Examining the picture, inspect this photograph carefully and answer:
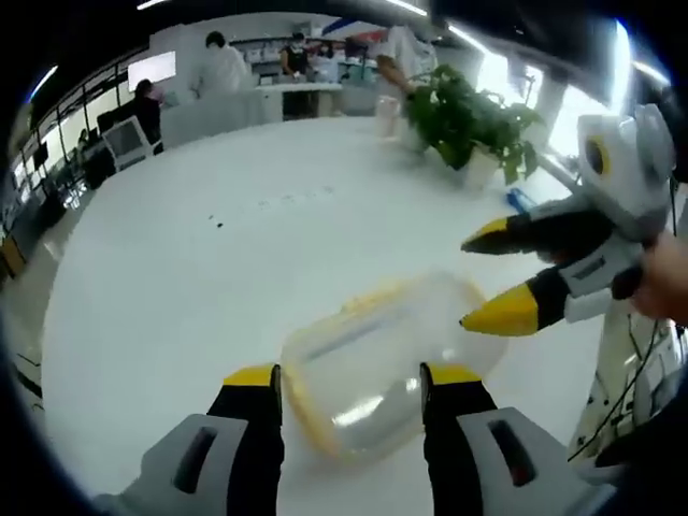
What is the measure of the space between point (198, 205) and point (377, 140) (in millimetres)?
585

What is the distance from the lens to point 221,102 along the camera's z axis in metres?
0.615

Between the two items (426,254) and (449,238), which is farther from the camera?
(449,238)

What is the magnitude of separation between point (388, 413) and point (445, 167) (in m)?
0.644

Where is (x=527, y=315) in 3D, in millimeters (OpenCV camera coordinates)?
(96, 31, 93)

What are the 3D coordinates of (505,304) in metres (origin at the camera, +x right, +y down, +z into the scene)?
(0.089, 0.026, 0.107)

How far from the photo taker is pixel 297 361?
7.98 inches

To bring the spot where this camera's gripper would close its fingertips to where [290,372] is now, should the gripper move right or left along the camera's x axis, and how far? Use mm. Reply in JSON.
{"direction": "left", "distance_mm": 55}

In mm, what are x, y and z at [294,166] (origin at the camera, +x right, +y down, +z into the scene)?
(-129, -211, 478)

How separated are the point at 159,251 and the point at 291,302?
246 mm

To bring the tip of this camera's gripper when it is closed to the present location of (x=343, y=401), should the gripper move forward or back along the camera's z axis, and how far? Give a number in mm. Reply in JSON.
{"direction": "forward", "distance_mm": 56}

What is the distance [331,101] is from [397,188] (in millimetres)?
3030

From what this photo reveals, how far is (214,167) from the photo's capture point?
1.524 feet

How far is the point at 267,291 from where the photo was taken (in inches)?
9.93

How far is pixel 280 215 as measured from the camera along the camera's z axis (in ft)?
1.147

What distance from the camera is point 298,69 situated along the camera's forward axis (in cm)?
260.7

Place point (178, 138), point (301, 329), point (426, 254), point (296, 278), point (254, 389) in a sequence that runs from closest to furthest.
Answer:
point (254, 389) < point (301, 329) < point (296, 278) < point (426, 254) < point (178, 138)

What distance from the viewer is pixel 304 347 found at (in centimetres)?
21.4

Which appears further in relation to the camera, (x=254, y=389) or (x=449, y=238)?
(x=449, y=238)

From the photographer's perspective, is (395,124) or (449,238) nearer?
(449,238)

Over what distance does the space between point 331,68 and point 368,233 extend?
163.10 inches

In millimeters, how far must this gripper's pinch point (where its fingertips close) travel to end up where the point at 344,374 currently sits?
97

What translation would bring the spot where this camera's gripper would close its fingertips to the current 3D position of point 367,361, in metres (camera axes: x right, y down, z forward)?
(0.019, 0.052, 0.087)

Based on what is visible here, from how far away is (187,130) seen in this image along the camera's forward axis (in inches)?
23.28

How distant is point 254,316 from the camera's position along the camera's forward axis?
0.750 ft

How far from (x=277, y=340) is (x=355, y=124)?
0.890m

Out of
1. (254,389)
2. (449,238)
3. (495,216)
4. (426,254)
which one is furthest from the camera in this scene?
(495,216)
